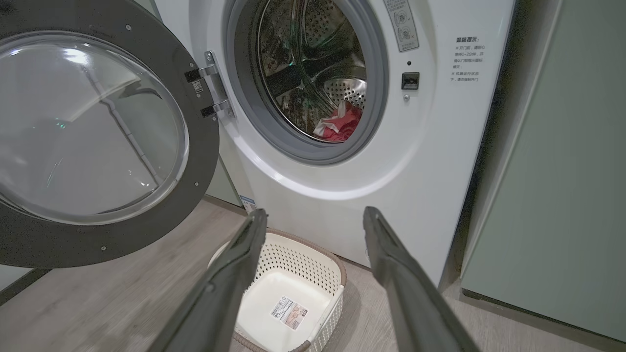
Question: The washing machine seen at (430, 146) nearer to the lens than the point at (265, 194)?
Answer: Yep.

